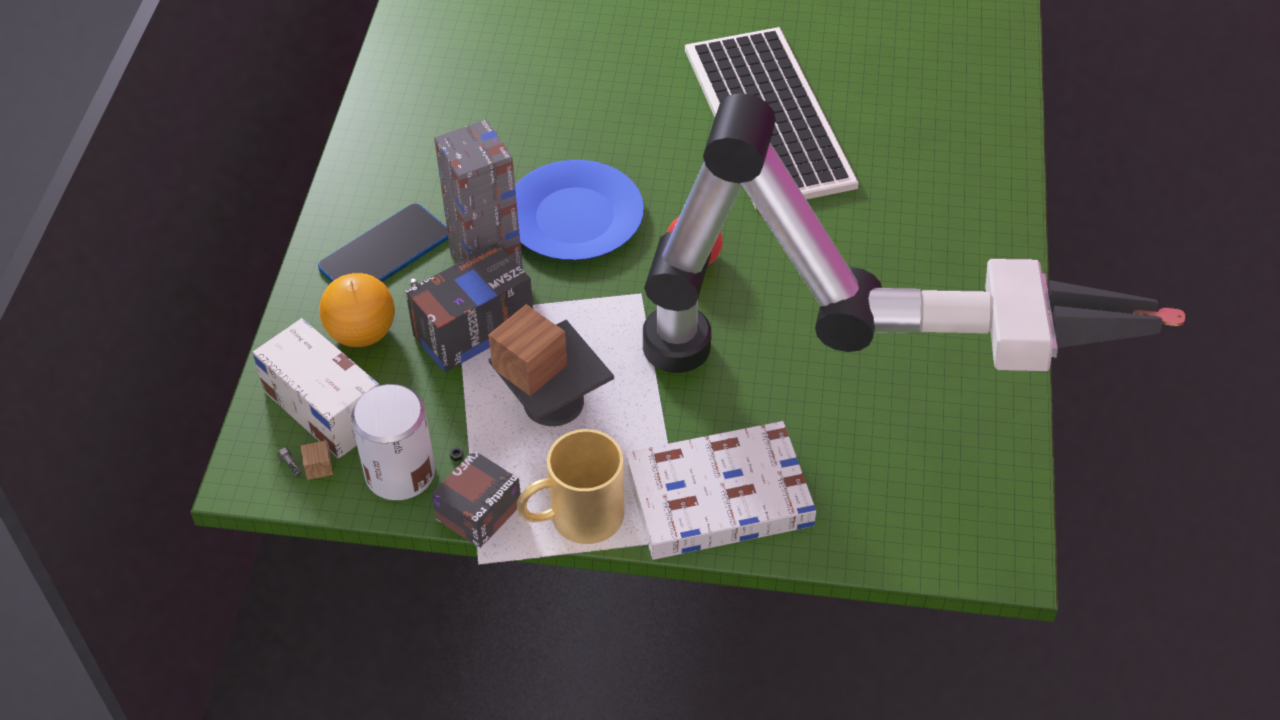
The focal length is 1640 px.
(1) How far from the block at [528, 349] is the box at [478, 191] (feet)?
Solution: 0.7
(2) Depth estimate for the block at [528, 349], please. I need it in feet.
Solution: 5.5
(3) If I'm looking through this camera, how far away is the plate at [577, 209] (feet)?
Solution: 6.5
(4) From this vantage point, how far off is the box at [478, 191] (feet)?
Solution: 5.8
